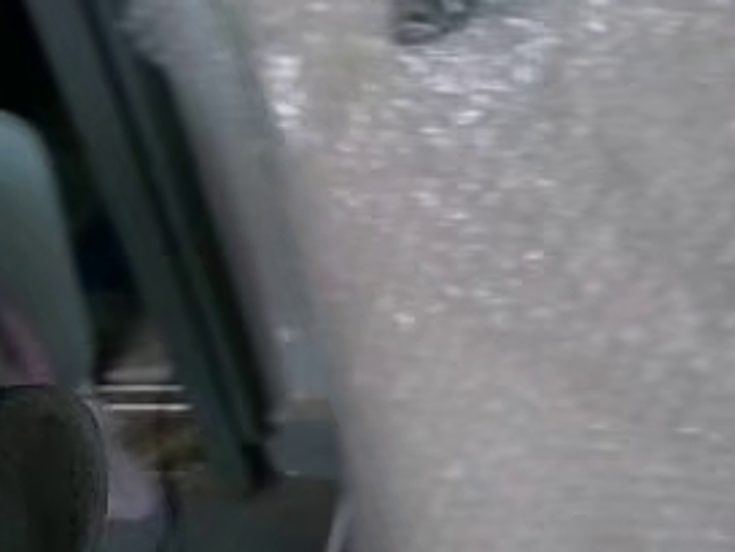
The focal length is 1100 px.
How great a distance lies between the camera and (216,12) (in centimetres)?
31.9

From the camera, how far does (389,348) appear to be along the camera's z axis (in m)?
0.36

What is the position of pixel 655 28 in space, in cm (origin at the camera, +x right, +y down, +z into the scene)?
(7.1, -6.1, 27.7)

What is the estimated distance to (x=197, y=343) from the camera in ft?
3.57

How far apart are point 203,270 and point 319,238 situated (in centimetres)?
73.6

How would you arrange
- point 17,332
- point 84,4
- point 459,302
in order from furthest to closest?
point 84,4 → point 17,332 → point 459,302

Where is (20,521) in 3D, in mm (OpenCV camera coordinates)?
(-26, 19, 82)

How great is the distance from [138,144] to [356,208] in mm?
683

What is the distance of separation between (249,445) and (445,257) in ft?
2.91

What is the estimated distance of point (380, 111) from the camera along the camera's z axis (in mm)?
309

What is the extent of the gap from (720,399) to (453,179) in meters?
0.11

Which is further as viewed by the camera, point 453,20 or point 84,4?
point 84,4

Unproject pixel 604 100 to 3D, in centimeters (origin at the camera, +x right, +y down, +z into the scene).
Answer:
(6.1, -4.5, 29.0)

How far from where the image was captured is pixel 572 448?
35.8 centimetres

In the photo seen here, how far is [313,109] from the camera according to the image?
0.31 meters

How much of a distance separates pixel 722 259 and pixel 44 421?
0.816 feet

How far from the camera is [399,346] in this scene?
0.35 m

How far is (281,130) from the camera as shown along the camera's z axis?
1.060 ft

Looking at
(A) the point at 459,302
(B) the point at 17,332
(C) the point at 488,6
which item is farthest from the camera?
(B) the point at 17,332

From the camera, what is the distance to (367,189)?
1.063ft

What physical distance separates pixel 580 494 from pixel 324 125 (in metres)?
0.15

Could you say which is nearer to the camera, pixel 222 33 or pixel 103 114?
pixel 222 33

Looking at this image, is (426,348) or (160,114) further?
(160,114)
